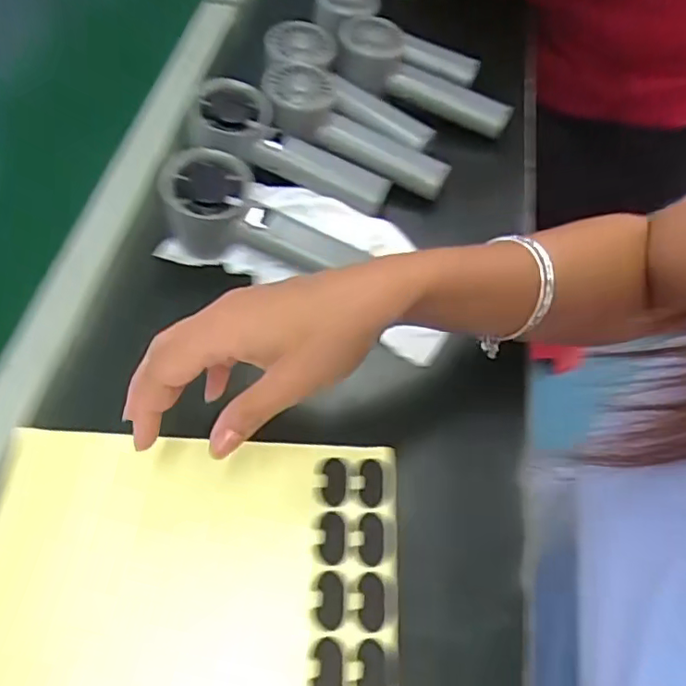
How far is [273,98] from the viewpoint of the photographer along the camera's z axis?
438 millimetres

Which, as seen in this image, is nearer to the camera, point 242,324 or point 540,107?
point 242,324

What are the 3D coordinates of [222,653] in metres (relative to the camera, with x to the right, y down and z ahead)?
(-0.061, 0.157, 0.304)

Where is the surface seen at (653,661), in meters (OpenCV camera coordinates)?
(0.099, 0.102, 0.192)

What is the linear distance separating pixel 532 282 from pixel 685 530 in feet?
0.523

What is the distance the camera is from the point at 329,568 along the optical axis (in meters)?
0.329

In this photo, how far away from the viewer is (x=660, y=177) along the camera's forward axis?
2.604ft

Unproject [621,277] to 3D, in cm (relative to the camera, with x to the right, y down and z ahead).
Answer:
(16.3, -3.8, 34.7)

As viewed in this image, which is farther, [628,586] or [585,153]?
[585,153]

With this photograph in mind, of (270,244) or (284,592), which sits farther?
(270,244)

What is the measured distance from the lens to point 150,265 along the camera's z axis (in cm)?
42.3

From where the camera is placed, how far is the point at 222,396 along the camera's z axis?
0.351 meters

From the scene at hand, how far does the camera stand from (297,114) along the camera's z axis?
0.447 m

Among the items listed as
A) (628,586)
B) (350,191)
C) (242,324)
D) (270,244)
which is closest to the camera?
(628,586)

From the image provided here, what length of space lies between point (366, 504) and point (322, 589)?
52 millimetres

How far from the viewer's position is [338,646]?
309mm

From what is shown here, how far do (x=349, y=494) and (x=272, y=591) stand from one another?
6.7 centimetres

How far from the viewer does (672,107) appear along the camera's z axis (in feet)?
2.283

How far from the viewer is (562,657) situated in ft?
1.091

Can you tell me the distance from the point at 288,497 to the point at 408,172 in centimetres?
26.6

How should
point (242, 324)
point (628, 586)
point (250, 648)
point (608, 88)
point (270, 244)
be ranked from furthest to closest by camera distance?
1. point (608, 88)
2. point (270, 244)
3. point (250, 648)
4. point (242, 324)
5. point (628, 586)

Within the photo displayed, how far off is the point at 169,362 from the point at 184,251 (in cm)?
16.8

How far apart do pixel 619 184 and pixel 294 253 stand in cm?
57.5
